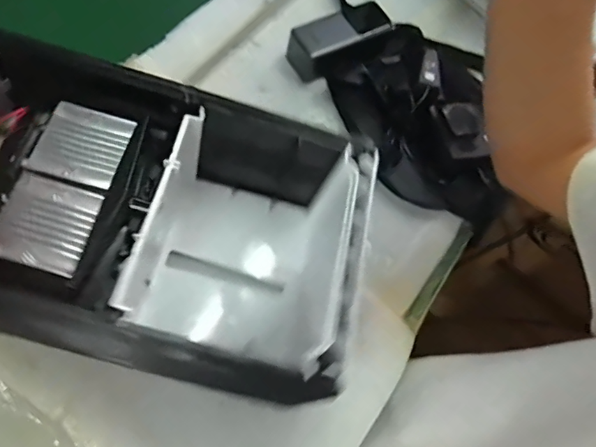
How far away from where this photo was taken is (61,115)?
15.21 inches

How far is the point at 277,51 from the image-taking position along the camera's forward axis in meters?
0.62

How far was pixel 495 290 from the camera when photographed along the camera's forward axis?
0.88 meters

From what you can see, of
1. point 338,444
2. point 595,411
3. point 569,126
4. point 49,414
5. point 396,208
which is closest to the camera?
point 595,411

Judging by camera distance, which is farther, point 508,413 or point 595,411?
point 508,413

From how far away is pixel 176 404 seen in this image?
424 millimetres

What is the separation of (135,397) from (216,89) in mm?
355

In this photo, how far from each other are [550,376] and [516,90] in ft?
0.64

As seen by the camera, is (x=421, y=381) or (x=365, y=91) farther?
(x=365, y=91)

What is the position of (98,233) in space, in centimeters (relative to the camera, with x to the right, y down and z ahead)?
(-14.5, 0.7, 34.4)

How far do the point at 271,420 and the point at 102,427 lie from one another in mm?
143

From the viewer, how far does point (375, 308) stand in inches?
20.25

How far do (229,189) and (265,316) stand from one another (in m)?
0.14

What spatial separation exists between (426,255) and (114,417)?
0.35 metres

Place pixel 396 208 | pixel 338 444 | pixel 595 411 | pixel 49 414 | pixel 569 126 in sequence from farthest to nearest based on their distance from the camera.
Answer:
1. pixel 396 208
2. pixel 338 444
3. pixel 49 414
4. pixel 569 126
5. pixel 595 411

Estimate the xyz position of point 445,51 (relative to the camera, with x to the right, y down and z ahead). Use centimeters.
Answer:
(20.8, -24.4, 68.8)

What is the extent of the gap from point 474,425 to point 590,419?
8.6cm

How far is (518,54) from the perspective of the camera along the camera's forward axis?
30.5cm

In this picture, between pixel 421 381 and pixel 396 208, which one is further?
pixel 396 208

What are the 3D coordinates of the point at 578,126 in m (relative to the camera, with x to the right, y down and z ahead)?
(0.201, -0.071, 0.359)

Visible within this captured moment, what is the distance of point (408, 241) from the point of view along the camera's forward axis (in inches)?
21.93

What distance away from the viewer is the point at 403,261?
54.7 cm

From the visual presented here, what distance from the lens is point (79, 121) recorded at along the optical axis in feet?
1.27
